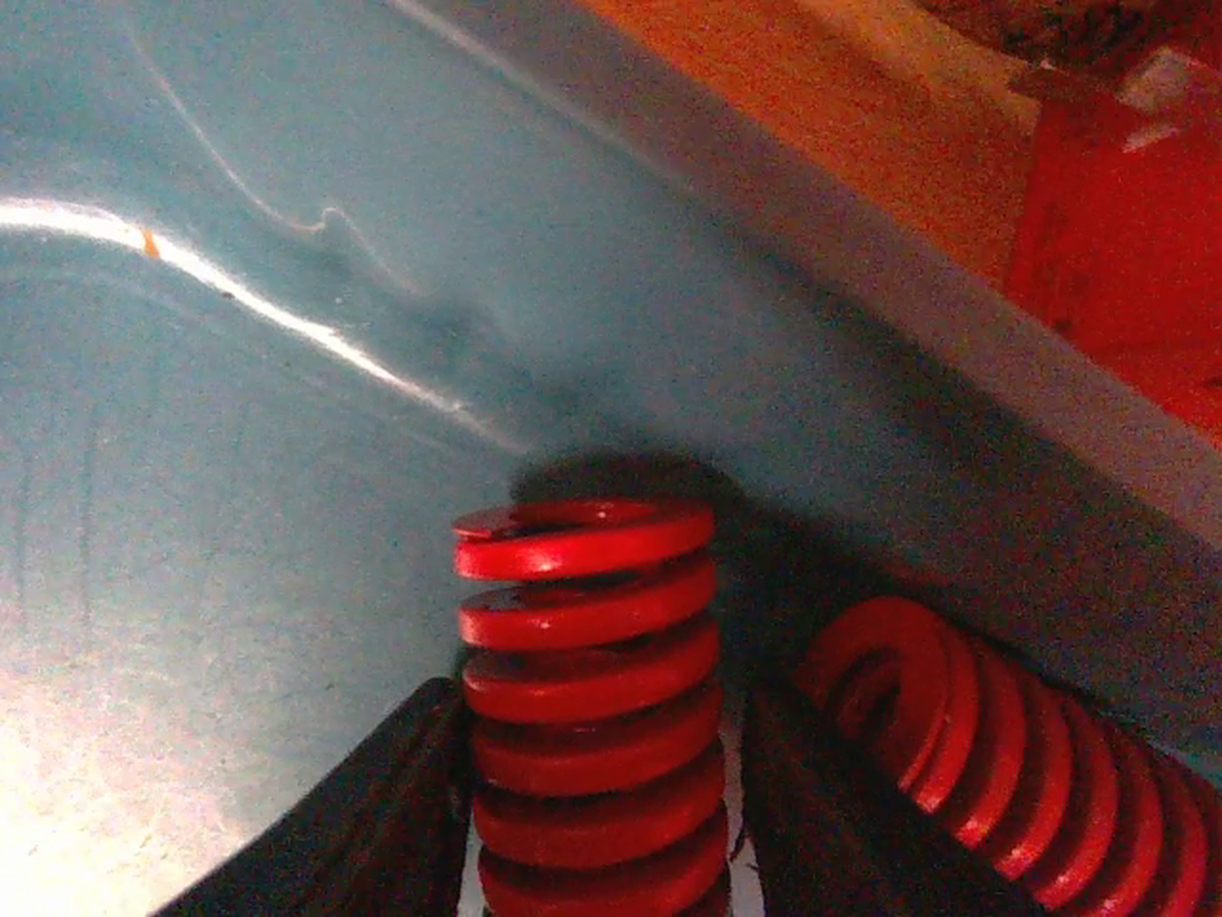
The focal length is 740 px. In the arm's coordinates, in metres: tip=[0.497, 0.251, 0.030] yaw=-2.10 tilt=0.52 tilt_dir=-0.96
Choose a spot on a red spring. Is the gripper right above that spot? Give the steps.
Red spring: at (592, 688)
Going straight down, the gripper lands at: (611, 710)
Error right in the image: about -0.007 m
Error up in the image: about 0.010 m
Image right, in the arm's axes = (cos(yaw), sin(yaw)) = (cos(-2.10), sin(-2.10)) = (-0.505, -0.863)
Image up, in the arm's axes = (-sin(yaw), cos(yaw)) = (0.863, -0.505)
Move = error right * image right + error up * image up = -0.007 * (-0.505, -0.863) + 0.010 * (0.863, -0.505) = (0.012, 0.001) m
New position = tip + move = (0.497, 0.251) + (0.012, 0.001) = (0.509, 0.252) m
Distance to move = sqrt(0.012^2 + 0.001^2) = 0.012 m
Lined up (within 0.02 m)? 0.012 < 0.02, so yes
